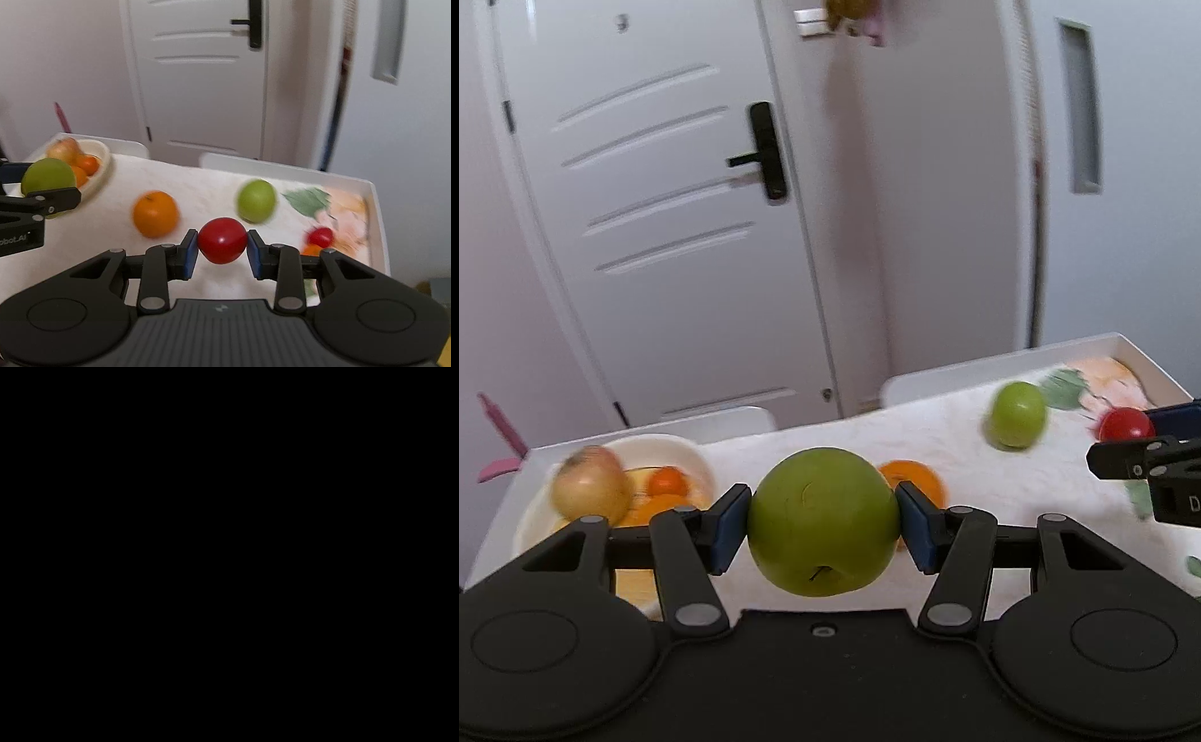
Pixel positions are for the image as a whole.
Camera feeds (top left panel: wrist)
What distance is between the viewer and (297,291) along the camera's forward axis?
0.064 m

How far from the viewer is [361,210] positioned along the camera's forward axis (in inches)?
11.69

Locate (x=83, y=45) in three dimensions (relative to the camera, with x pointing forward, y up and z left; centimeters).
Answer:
(84.1, 66.9, 68.7)

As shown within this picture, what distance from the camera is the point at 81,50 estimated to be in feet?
2.743

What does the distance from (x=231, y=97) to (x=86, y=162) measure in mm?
962

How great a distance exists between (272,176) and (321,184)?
7.5cm

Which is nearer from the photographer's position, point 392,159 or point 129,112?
point 392,159

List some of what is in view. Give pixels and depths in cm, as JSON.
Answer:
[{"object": "cream fruit bowl", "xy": [101, 172], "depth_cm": 34.4}, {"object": "glossy red fruit", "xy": [222, 241], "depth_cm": 12.7}, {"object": "floral tablecloth", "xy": [205, 190], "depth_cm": 35.1}]

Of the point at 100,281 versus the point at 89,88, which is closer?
the point at 100,281

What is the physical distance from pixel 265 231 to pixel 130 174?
245 millimetres

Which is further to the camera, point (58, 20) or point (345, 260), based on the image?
point (58, 20)

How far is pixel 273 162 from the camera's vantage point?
137.4cm

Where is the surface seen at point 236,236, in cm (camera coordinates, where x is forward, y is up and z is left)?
(12.9, -3.0, -0.6)

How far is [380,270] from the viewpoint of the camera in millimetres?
208

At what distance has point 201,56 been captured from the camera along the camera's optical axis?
107.7 cm

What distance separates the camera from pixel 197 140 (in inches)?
56.45

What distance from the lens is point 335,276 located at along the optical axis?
7.0 centimetres

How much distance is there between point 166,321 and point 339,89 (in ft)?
1.204
